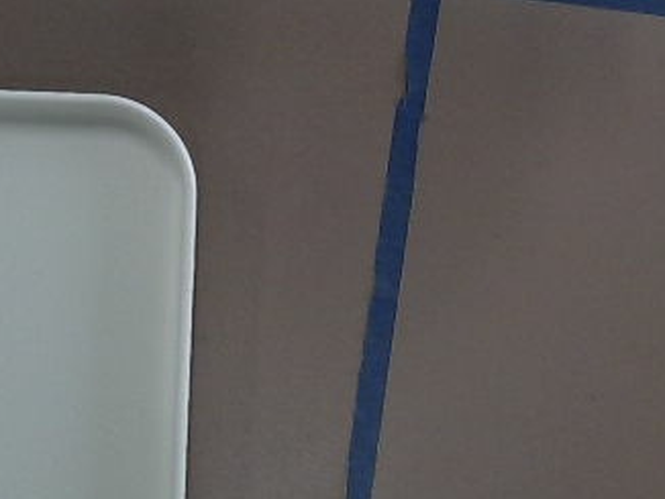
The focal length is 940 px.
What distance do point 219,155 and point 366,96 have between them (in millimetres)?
56

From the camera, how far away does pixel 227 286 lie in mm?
336

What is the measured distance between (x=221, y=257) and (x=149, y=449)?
0.07 m

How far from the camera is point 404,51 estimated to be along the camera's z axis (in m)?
0.33

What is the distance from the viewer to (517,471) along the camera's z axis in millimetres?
349

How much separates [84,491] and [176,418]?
0.139ft

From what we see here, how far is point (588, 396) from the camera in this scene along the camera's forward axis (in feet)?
1.14

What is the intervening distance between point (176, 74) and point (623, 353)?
0.19 m

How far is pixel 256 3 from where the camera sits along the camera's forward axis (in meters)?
0.33

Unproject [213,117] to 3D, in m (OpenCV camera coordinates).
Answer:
(-0.042, -0.047, 0.330)

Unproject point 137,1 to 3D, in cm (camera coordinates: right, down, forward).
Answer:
(-6.8, -8.8, 32.5)

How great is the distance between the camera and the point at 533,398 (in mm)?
346

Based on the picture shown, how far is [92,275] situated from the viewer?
332 mm

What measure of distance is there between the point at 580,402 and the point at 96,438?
0.17 metres

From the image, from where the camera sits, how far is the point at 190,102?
12.95 inches

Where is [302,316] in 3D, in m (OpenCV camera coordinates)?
(-0.011, 0.024, 0.339)

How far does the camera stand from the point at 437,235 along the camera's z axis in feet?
1.11

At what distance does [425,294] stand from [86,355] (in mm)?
122
